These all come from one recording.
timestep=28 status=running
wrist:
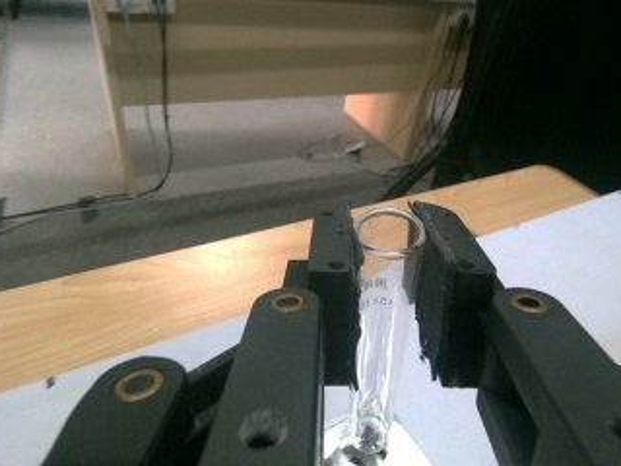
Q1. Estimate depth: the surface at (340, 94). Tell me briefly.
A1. Depth: 160.6 cm.

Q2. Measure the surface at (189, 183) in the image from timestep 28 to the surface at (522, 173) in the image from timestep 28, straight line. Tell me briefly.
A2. ~131.9 cm

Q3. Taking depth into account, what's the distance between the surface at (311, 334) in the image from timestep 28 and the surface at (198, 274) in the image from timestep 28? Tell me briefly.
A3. I get 29.3 cm.

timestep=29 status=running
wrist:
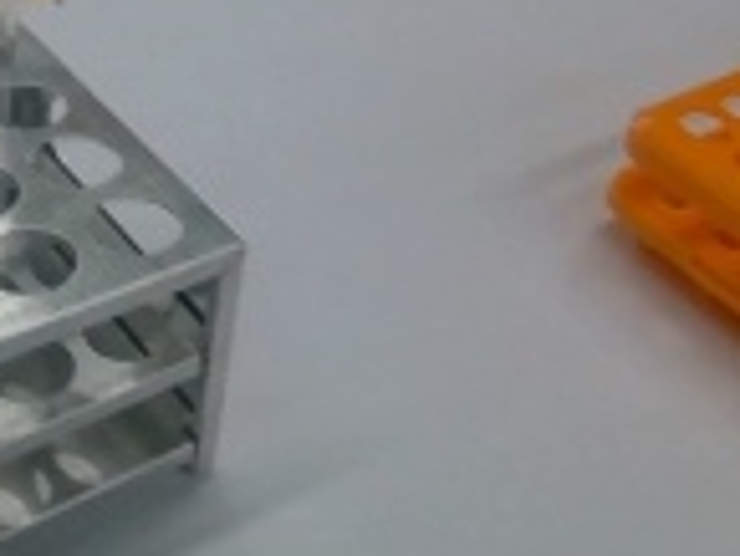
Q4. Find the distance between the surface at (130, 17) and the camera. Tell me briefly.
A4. Depth: 42.3 cm.

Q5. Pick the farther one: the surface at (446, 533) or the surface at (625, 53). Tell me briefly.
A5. The surface at (625, 53), I'd say.

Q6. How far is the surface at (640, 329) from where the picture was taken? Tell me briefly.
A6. It's roughly 34.2 cm from the lens.

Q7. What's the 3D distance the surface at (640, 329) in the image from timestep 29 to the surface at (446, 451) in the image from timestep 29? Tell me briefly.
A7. It comes to 8.5 cm.

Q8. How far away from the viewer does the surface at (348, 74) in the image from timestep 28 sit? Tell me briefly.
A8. Close to 156.8 cm.

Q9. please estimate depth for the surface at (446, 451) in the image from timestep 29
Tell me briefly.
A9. Around 29.4 cm.

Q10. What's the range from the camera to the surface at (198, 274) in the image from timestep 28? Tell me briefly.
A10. Close to 34.5 cm.

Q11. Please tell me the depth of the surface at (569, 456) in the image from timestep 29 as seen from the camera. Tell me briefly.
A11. 30.1 cm, roughly.

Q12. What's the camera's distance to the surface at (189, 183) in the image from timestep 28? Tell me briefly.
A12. 162.9 cm, roughly.

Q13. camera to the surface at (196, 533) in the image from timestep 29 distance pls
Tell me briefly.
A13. Roughly 26.2 cm.

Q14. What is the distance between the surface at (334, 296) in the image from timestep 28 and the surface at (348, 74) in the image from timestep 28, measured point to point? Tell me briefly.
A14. 161.1 cm

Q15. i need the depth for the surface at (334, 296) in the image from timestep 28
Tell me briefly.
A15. Approximately 8.1 cm.

